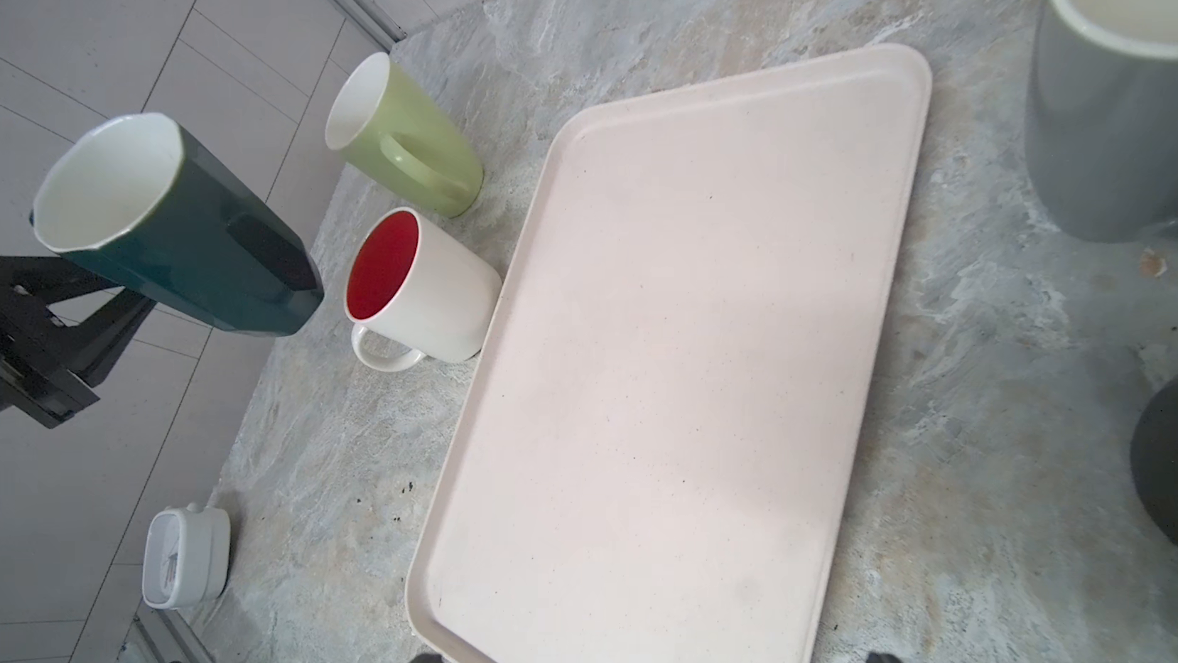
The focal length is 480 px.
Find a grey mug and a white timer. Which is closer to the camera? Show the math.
Grey mug: at (1144, 126), depth ≈ 13.7 cm
White timer: at (186, 556), depth ≈ 47.5 cm
Comparison: 13.7 < 47.5
Closer: grey mug
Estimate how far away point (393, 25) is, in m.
0.680
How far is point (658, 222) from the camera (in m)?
0.332
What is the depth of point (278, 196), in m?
0.637
